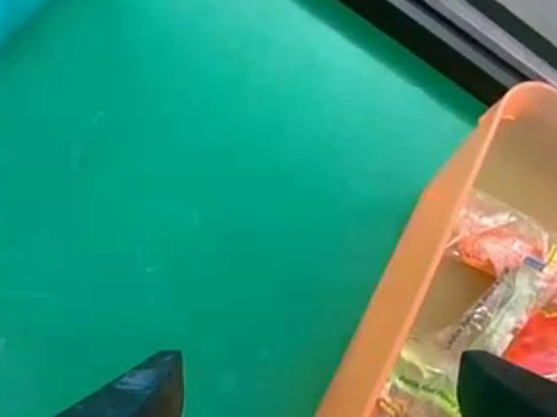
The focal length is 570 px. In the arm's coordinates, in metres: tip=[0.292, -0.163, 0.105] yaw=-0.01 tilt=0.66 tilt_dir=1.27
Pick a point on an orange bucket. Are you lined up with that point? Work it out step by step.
Orange bucket: at (545, 200)
Where the gripper would land, going straight down: (244, 412)
Offset right in the picture ≈ 0.131 m
Offset up in the picture ≈ 0.093 m
Picture right, in the arm's axes = (cos(yaw), sin(yaw)) = (cos(-0.01), sin(-0.01)) = (1.000, -0.010)
Picture up, in the arm's axes = (-sin(yaw), cos(yaw)) = (0.010, 1.000)
Move = offset right · picture right + offset up · picture up = 0.131 · (1.000, -0.010) + 0.093 · (0.010, 1.000) = (0.132, 0.092) m
New position = tip + move = (0.292, -0.163) + (0.132, 0.092) = (0.424, -0.071) m
Distance to move = √(0.132² + 0.092²) = 0.161 m
Lined up (within 0.02 m)? 0.161 ≥ 0.02, so no
